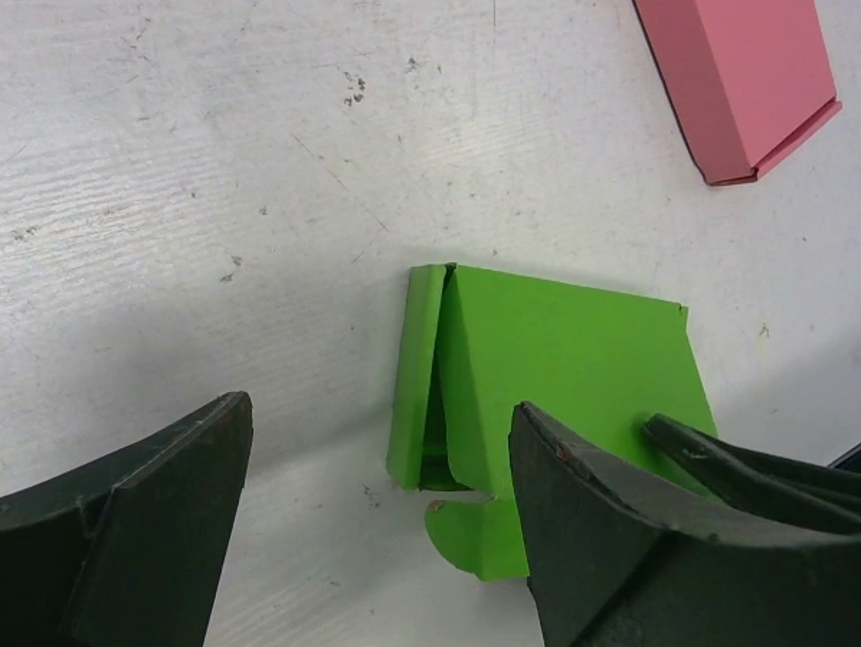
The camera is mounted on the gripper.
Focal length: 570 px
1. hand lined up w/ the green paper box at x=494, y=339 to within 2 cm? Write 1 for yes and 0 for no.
0
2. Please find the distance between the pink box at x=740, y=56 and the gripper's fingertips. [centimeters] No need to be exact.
24
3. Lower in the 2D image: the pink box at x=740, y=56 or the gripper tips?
the gripper tips
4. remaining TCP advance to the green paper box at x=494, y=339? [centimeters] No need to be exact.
4
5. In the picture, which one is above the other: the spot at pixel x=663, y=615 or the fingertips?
the fingertips
